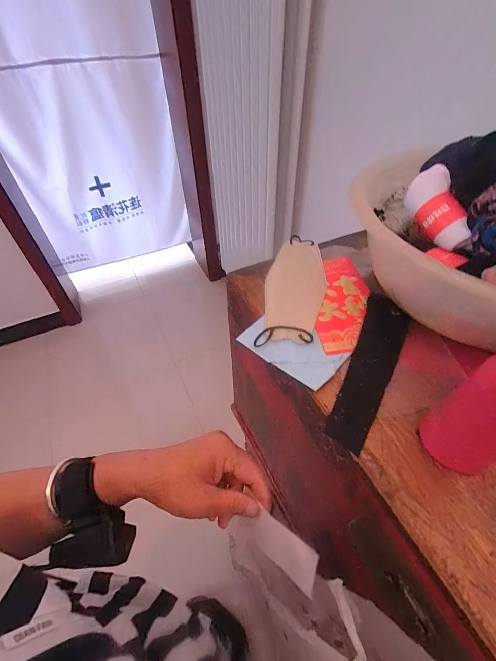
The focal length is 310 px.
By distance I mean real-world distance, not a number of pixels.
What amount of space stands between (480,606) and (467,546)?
1.25 inches

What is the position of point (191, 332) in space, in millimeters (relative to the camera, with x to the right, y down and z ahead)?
(-408, 16, 2201)

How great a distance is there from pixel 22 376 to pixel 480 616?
1.738 meters

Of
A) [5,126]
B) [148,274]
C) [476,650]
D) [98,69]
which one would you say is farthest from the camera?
[148,274]

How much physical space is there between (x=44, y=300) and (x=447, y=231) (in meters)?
1.747

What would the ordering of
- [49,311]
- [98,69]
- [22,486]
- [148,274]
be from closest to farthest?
[22,486] < [98,69] < [49,311] < [148,274]

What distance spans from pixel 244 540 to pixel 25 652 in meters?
0.268

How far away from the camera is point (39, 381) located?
1.482m

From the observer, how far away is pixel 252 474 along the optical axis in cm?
27.5

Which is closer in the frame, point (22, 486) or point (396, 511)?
point (396, 511)

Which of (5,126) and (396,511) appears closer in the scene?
(396,511)

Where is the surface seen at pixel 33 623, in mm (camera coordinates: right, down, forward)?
(-119, 162, 169)

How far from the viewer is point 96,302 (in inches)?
77.00

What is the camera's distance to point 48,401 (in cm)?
141.4

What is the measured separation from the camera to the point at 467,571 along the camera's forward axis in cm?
20.4

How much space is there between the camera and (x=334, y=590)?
0.843 feet

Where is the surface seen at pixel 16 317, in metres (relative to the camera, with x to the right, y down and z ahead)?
(-1.185, -0.069, 1.564)

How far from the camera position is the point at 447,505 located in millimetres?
231

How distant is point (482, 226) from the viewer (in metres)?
0.279

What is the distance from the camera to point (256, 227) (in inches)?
52.90

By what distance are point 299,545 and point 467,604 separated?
0.114 meters

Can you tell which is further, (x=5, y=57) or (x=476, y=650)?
(x=5, y=57)
